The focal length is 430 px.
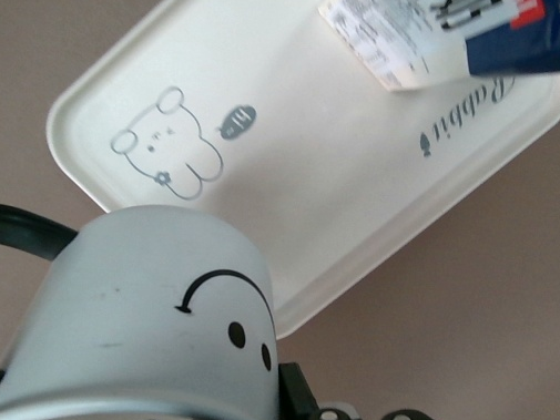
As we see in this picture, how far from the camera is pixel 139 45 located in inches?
10.71

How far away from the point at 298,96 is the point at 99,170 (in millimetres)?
140

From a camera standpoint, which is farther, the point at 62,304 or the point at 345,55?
the point at 345,55

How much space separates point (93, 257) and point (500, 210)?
286 mm

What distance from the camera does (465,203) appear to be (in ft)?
1.023

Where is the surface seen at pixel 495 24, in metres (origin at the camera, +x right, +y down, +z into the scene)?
(0.080, -0.069, 0.157)

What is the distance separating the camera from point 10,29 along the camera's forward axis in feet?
0.881

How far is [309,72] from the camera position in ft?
0.923

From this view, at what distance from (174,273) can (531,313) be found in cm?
32.4

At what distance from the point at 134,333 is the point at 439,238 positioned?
0.845ft

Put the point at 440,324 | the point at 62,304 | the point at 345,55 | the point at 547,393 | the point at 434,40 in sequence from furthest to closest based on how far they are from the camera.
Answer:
1. the point at 547,393
2. the point at 440,324
3. the point at 345,55
4. the point at 434,40
5. the point at 62,304

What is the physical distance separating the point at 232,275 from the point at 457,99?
0.223m

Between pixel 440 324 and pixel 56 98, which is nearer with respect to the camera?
pixel 56 98

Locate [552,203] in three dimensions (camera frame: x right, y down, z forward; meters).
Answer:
(0.208, -0.005, 0.315)

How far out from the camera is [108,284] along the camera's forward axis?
0.419 feet

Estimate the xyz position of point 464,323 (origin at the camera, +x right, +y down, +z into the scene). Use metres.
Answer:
(0.150, 0.092, 0.339)

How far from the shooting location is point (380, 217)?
310mm

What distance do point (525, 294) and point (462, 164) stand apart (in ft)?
0.414

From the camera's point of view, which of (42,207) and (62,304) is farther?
(42,207)

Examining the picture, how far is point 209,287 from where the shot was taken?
0.443 ft

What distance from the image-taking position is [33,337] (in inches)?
4.74

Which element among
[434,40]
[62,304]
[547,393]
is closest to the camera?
[62,304]

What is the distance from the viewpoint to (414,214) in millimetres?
310
